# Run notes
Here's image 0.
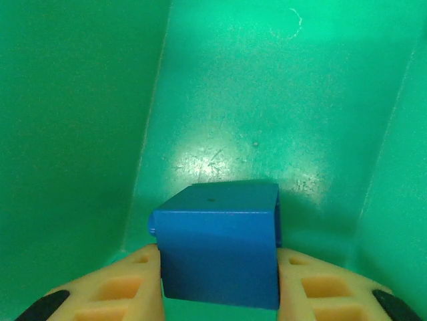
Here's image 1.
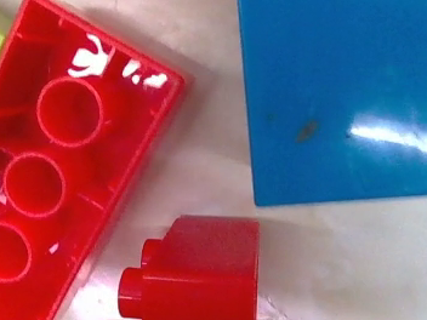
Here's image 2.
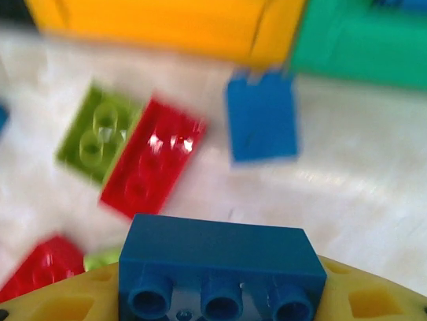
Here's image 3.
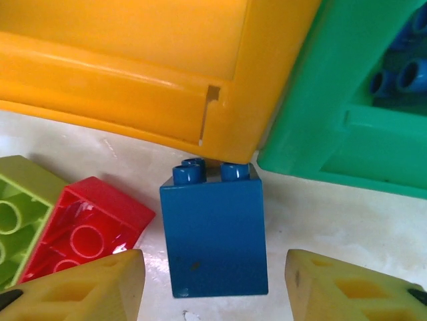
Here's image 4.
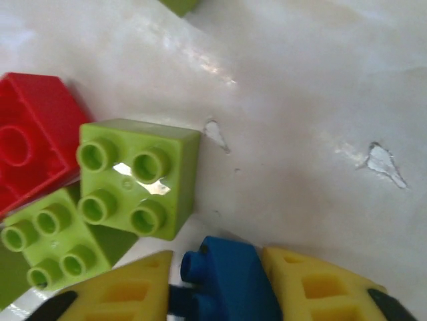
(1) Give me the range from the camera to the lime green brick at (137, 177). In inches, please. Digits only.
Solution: 2.8
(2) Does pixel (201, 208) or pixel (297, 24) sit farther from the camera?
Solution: pixel (201, 208)
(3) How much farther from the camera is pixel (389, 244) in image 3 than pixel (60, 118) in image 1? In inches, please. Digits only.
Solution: 0.8
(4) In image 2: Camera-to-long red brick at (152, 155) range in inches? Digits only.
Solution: 6.2
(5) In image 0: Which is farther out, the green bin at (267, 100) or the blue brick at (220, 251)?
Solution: green bin
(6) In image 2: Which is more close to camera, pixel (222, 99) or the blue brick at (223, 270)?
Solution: blue brick at (223, 270)
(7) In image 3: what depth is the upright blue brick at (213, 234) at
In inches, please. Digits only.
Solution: 3.2
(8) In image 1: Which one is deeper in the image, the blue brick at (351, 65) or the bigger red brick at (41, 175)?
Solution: bigger red brick
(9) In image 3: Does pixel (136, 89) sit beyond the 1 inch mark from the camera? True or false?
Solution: True
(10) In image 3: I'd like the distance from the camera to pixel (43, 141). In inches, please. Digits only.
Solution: 4.5
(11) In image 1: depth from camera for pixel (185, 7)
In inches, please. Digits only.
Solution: 4.0
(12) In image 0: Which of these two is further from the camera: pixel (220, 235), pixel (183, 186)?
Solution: pixel (183, 186)
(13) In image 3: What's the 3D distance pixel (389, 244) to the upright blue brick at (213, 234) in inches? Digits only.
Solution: 3.2
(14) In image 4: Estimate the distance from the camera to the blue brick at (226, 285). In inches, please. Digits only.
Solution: 3.0
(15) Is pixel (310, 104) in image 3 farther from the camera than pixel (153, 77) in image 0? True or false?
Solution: False
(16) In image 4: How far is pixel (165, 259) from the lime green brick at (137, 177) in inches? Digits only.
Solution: 1.1
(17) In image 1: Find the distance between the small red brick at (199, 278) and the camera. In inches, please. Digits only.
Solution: 3.2
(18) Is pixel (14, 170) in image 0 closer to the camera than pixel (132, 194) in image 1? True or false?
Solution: True
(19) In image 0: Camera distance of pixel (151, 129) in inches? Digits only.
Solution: 4.6
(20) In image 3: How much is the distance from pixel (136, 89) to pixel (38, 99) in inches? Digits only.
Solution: 1.2
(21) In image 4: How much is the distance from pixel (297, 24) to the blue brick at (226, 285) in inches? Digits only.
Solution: 3.1
